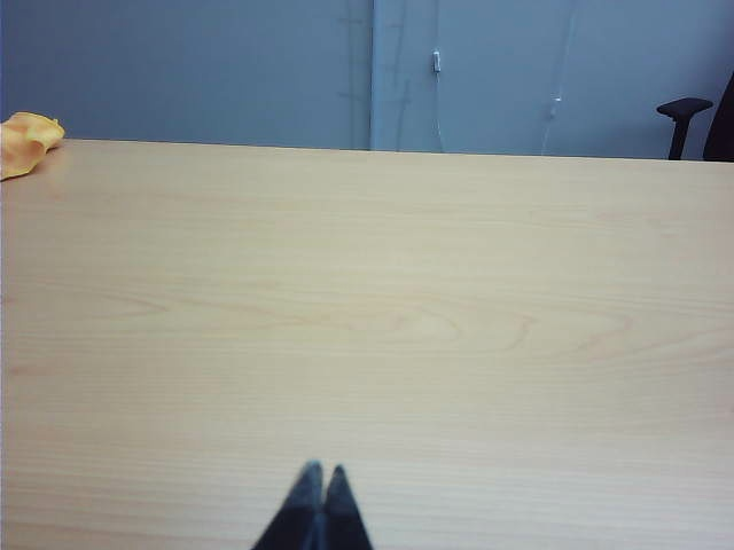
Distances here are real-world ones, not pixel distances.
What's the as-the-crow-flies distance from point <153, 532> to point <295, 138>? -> That's roughly 71.6 in.
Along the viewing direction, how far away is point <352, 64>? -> That's 70.6 in.
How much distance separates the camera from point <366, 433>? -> About 11.4 in.
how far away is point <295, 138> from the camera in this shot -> Its depth is about 76.1 in.
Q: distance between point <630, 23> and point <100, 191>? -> Around 68.7 in.
